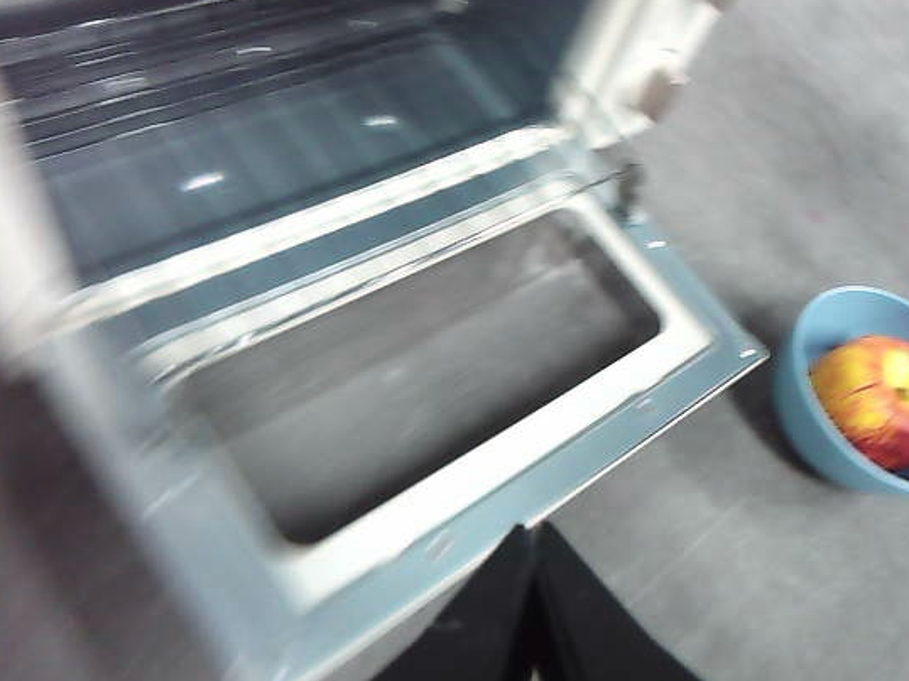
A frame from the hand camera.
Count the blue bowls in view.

One

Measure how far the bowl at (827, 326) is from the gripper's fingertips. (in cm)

36.7 centimetres

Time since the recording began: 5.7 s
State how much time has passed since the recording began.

5.7 seconds have passed since the recording began.

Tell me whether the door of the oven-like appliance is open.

Yes, it's open

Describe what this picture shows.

A blurry view from above of a toy-like or small oven with its windowed door open, next to a blue bowl holding a red and yellow fruit on a grey surface, with a dark gripper at the bottom edge.

